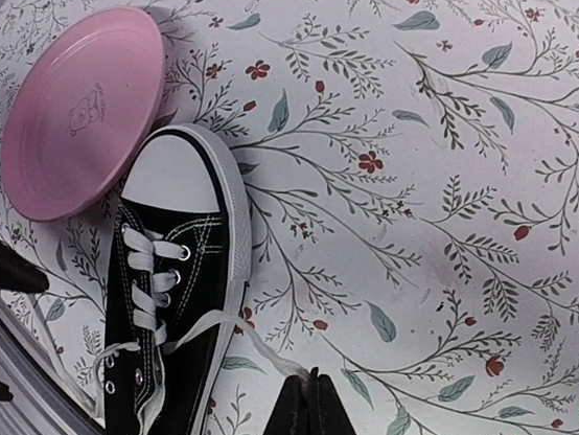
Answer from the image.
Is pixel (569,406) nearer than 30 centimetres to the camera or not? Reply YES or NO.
YES
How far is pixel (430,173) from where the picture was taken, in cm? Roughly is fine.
20
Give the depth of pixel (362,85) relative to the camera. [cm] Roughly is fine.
22
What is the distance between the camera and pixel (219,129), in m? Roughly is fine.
0.24
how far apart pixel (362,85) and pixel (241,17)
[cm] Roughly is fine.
12
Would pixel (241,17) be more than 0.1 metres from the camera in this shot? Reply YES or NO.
YES
